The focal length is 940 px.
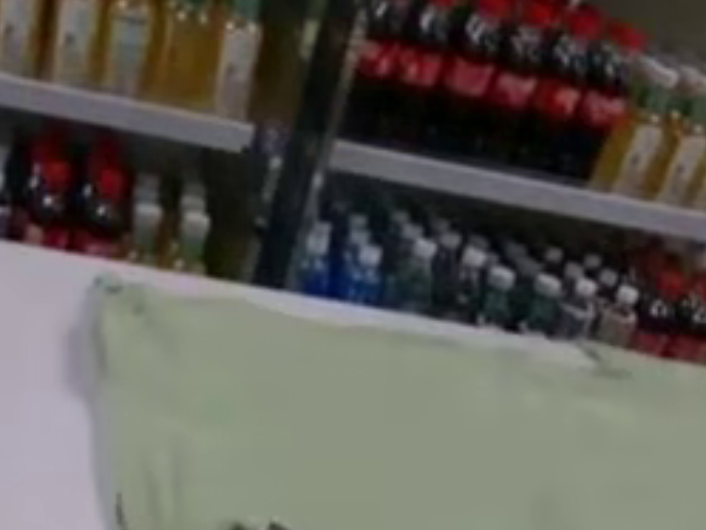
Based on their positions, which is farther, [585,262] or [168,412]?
[585,262]

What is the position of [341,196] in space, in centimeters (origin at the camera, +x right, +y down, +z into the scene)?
(-2.5, -11.2, 159.8)

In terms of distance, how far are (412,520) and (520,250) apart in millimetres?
1235

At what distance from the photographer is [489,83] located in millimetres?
1397

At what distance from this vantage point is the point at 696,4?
1.79m

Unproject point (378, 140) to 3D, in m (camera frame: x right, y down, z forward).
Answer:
(0.031, -0.176, 1.372)

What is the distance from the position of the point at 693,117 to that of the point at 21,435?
4.302ft

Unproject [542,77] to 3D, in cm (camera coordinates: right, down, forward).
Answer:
(26.4, -26.5, 141.9)

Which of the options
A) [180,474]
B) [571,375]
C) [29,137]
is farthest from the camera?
[29,137]

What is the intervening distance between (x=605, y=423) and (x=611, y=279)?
107.9cm

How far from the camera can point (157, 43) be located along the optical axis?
1254 mm

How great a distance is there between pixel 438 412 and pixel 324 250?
90.0cm

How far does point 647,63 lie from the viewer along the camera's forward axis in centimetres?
149.2

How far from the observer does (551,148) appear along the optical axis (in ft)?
4.82

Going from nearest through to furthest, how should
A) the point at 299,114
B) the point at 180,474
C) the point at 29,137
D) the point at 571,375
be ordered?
1. the point at 180,474
2. the point at 571,375
3. the point at 299,114
4. the point at 29,137

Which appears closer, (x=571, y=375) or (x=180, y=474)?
(x=180, y=474)

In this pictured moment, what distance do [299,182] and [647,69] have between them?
1.893 feet

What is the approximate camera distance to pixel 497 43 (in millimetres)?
1389

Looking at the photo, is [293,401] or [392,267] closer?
[293,401]

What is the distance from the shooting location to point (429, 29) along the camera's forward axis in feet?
4.43

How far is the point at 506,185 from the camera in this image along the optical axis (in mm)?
1414

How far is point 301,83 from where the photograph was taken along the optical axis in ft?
3.95

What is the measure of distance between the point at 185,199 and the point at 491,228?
1.884 ft
